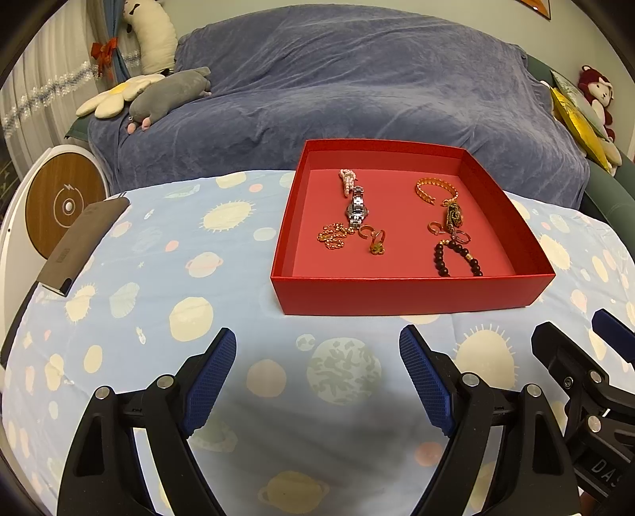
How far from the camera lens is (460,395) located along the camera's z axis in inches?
2.56

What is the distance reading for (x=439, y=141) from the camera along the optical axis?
2.024 ft

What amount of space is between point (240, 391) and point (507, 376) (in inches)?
8.23

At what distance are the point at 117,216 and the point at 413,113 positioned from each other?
79.1cm

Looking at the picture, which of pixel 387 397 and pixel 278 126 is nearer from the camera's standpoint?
pixel 387 397

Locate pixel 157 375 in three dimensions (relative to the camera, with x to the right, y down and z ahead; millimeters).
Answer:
(-134, 90, 157)

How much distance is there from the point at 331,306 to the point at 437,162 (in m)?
0.28

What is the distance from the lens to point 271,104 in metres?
0.67

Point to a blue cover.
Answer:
[357,87]

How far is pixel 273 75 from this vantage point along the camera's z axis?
33.17 inches

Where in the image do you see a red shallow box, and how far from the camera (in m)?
(413,296), 0.164 m

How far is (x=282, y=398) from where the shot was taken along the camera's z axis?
15.1 centimetres

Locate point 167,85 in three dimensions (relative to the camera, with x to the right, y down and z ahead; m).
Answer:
(-0.656, -0.789, 0.690)

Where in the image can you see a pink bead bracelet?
[346,181]

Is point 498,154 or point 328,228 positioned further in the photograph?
point 498,154

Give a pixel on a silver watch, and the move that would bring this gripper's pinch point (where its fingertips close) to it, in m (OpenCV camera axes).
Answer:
(358, 208), offset (0.043, -0.098, 0.130)

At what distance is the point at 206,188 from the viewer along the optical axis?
32.6cm

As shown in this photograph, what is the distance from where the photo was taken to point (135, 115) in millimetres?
674

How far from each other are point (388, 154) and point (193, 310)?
311mm

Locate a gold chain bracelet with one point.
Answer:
[435, 189]

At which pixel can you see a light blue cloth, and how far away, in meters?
(179, 278), 0.222 meters

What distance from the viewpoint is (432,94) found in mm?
708
